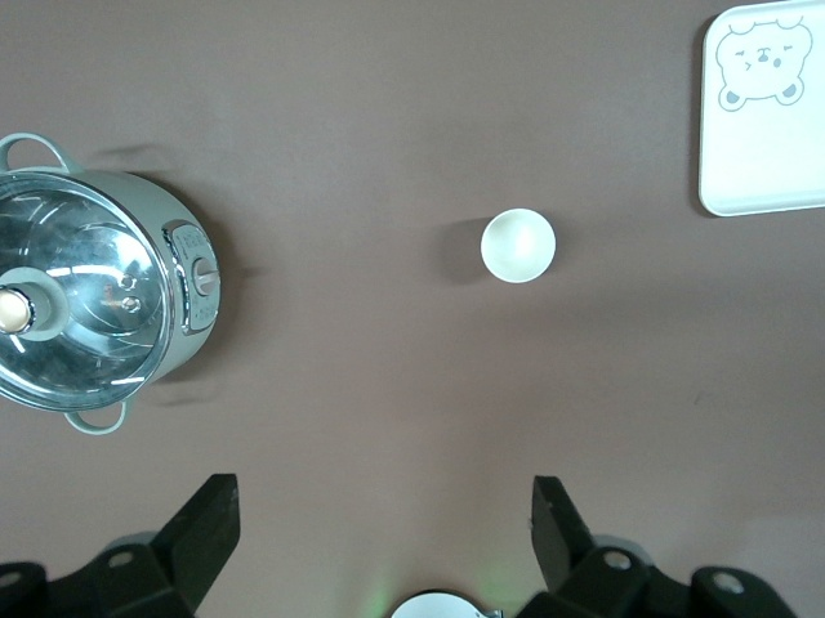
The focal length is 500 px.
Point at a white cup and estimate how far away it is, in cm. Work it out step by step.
Pixel: (520, 238)
Edge pixels: (481, 245), (554, 245)
Size in pixels = 554 − 481 = 73 px
Physical size ≈ 8.4 cm
Distance from the camera = focal length × physical size / size in pixels = 500 × 8.4 / 73 = 57.5 cm
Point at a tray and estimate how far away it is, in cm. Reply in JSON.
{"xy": [763, 67], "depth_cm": 55.0}
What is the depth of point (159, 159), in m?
0.585
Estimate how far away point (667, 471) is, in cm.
67.0
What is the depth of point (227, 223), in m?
0.602
